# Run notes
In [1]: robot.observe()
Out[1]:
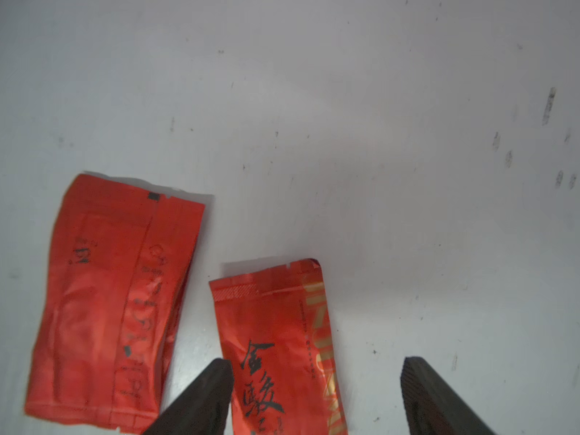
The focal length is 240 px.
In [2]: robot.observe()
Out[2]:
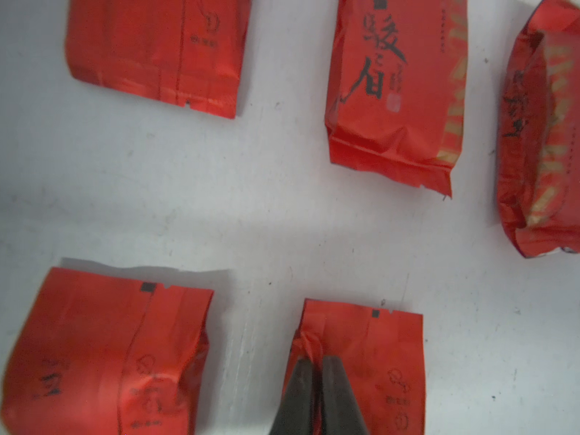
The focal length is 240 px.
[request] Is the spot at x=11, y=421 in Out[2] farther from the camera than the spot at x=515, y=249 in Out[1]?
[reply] nope
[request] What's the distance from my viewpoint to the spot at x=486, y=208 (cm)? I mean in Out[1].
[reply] 15.5 cm
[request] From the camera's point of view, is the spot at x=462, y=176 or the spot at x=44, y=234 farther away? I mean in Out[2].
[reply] the spot at x=462, y=176
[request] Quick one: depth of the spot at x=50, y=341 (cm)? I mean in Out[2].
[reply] 7.5 cm
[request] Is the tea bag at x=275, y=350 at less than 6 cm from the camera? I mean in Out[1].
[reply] nope
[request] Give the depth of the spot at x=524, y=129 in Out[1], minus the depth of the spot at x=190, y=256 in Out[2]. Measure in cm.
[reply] 6.7 cm
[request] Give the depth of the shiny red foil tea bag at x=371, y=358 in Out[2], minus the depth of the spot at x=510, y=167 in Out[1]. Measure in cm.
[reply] -6.8 cm
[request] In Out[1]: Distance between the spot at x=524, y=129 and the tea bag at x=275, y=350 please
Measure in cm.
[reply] 20.4 cm
